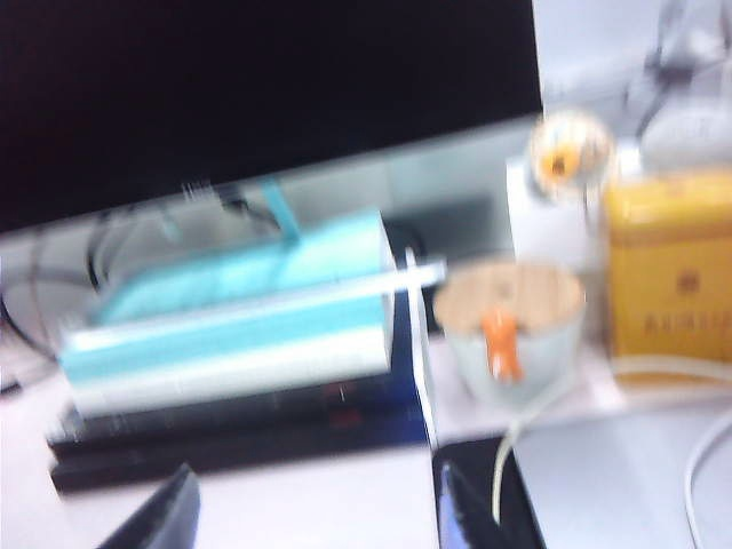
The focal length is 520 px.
Need the left-right offset of the yellow tin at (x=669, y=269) wrt the fingertips. Report lengths in mm. A rough figure will do. Return JSON. Positive means right.
Answer: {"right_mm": 193}
Does the books appear on the left or right relative to the tool tip? Return JSON.
Answer: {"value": "left"}
Is the gripper more to the left than the cup is? Return JSON.
Answer: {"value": true}
How far in the gripper's pointing direction does the books lie beyond the fingertips, in mm? A rough figure will do. Return JSON.
Answer: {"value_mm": 244}
What's the approach distance from the fingertips to the yellow tin, in mm? A rough figure will do. Return JSON.
Answer: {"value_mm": 226}
How much farther forward along the approach axis is the cup than the fingertips, in mm? A rough figure will do. Return JSON.
Answer: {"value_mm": 200}
